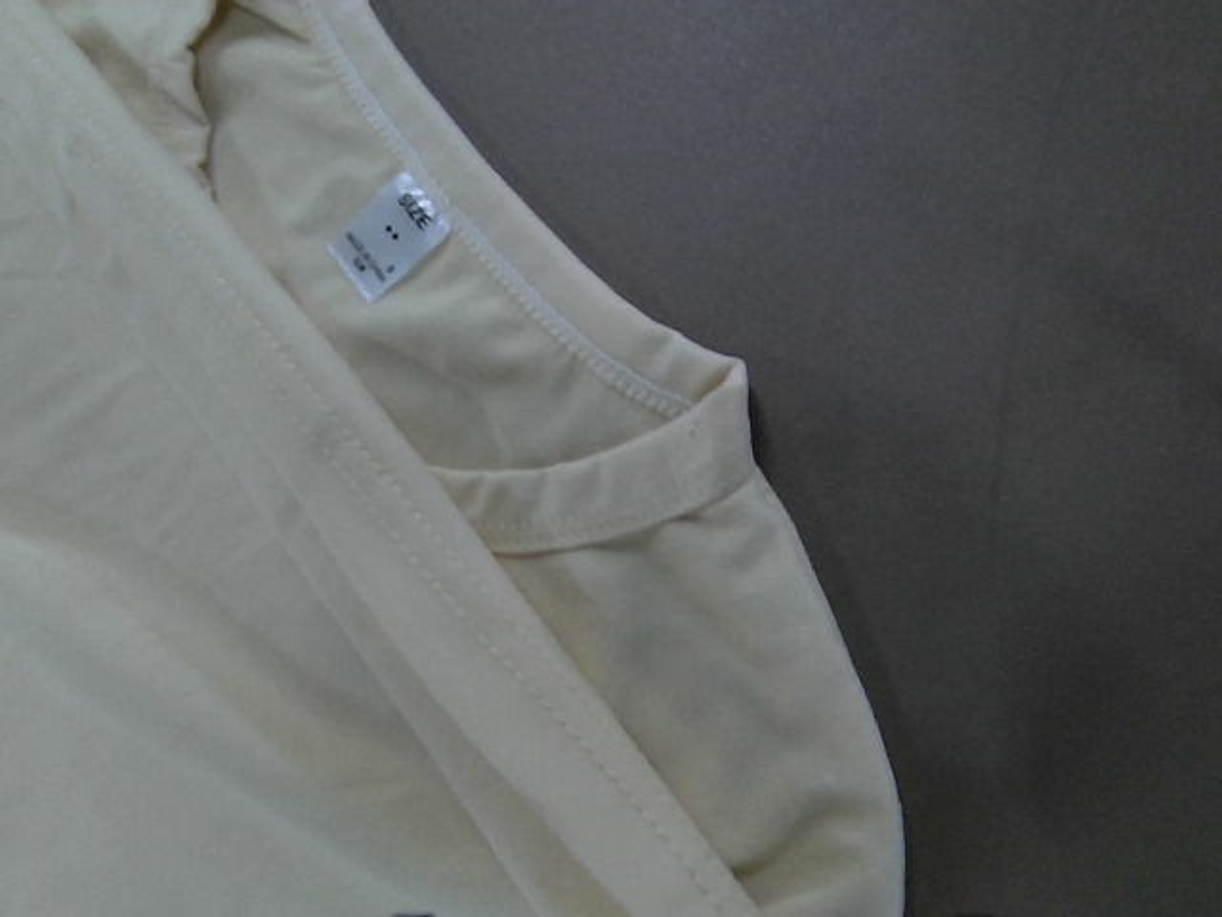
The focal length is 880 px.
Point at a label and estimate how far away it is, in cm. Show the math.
Location: (401, 228)
Opposite edges: (350, 275), (427, 198)
Size in pixels = √((427 - 350)² + (275 - 198)²) = 109 px
Actual size ≈ 2.5 cm
Depth = focal length × actual size / size in pixels = 880 × 2.5 / 109 = 20.2 cm
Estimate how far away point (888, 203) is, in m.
0.171
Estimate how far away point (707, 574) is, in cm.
17.5
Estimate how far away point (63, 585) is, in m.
0.222
